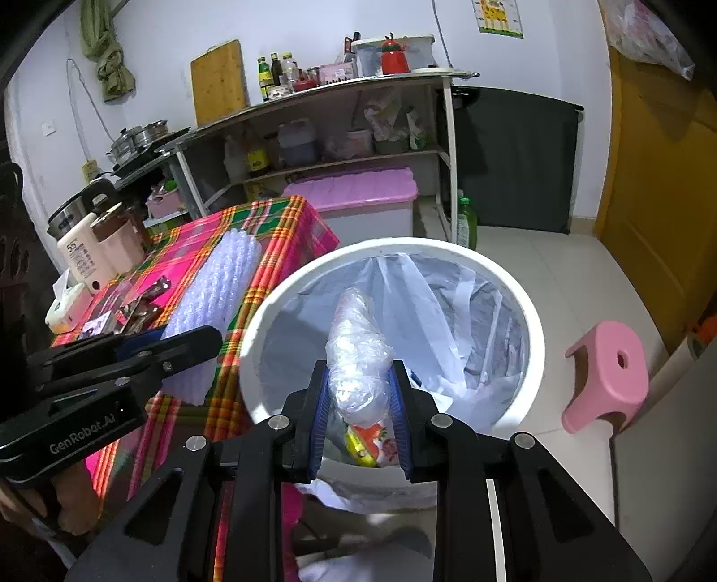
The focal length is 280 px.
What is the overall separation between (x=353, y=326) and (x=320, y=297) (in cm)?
17.5

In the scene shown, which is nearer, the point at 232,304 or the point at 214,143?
the point at 232,304

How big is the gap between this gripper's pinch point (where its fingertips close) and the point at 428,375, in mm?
234

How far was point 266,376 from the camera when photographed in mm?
212

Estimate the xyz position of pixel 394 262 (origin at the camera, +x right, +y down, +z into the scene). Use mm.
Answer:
(42, -43, 297)

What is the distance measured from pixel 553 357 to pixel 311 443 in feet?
2.806

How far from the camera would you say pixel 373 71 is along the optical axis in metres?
0.763

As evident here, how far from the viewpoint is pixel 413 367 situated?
1.114 feet

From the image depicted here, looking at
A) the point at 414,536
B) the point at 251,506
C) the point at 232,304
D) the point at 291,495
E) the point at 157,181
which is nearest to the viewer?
the point at 251,506

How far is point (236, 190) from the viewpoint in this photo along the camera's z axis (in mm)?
1247

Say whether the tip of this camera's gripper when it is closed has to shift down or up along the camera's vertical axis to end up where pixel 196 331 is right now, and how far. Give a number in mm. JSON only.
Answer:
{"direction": "up", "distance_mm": 21}

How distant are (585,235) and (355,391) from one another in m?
1.580

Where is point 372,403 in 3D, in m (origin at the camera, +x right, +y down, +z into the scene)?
(0.006, 0.039, 0.100)

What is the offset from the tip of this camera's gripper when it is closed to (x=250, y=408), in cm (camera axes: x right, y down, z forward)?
(-7.4, 3.7, 4.1)

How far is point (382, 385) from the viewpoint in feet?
0.342

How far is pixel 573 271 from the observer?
2.920ft

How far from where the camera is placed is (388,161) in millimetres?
1093

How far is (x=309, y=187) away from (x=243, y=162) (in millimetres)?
397

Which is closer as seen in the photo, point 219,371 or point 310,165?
point 219,371

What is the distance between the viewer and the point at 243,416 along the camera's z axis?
0.189m

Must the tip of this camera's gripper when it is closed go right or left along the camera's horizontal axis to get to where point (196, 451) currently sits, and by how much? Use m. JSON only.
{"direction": "left", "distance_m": 0.046}

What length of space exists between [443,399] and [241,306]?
9.38 inches

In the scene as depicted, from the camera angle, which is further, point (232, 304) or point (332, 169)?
point (332, 169)

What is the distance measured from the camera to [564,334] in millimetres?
704

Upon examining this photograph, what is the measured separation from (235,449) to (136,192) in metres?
1.494

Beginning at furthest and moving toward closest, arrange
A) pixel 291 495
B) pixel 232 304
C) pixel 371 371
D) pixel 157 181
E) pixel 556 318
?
pixel 157 181 → pixel 556 318 → pixel 291 495 → pixel 232 304 → pixel 371 371

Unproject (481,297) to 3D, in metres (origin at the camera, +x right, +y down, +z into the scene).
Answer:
(0.122, -0.004, 0.249)
